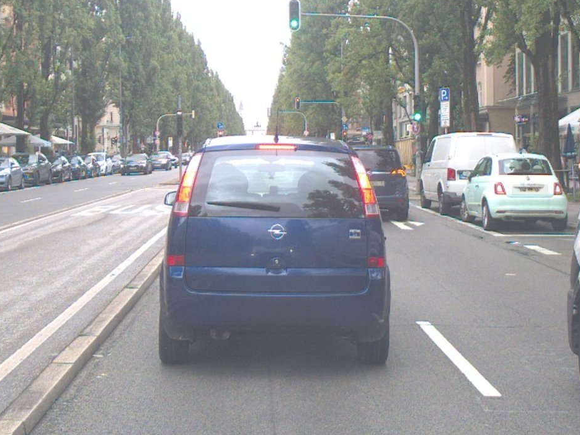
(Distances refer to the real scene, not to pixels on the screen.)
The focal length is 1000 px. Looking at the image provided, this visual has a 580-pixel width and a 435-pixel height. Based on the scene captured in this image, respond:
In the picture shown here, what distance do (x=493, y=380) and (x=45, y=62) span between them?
7273 cm

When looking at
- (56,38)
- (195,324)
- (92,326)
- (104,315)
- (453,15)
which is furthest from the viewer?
(56,38)

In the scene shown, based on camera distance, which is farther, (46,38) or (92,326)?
(46,38)

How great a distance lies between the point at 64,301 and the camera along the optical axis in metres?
9.58

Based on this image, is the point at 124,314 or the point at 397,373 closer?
the point at 397,373

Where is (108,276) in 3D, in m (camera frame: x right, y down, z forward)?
(-2.07, 0.64, 11.47)

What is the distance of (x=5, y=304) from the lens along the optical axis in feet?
30.9

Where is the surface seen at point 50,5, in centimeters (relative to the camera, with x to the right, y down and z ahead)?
(-1668, -1405, 6883)

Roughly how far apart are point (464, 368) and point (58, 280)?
17.9 feet

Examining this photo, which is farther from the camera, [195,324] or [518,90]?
[518,90]

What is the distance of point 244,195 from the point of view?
7.39m

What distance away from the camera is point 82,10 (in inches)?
3005

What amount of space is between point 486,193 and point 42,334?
45.0 ft

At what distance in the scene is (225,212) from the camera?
698 centimetres

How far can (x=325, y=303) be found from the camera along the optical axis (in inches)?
269

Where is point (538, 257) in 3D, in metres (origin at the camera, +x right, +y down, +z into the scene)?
(3.58, 0.55, 14.53)

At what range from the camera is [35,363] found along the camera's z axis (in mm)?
6875

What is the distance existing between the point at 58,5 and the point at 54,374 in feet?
241

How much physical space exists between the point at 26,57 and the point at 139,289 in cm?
5411

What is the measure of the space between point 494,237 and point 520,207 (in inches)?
71.9

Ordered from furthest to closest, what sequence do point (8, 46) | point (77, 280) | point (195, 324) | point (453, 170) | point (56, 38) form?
point (56, 38), point (8, 46), point (453, 170), point (77, 280), point (195, 324)

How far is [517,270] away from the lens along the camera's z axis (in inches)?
526

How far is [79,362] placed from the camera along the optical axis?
6.91 meters
